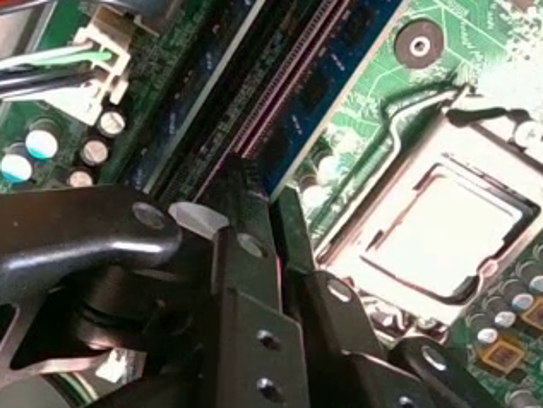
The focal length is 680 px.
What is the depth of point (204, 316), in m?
0.105
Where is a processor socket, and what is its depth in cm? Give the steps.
Position in the image: (465, 201)
Edges: (375, 295), (515, 146)
Span in pixels = sqrt((515 - 375)**2 + (295 - 146)**2) = 204 px
Actual span ~ 5.5 cm
Depth = focal length * actual span / span in pixels = 680 * 5.5 / 204 = 18.3 cm
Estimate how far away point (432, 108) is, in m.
0.171
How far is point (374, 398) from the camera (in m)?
0.096
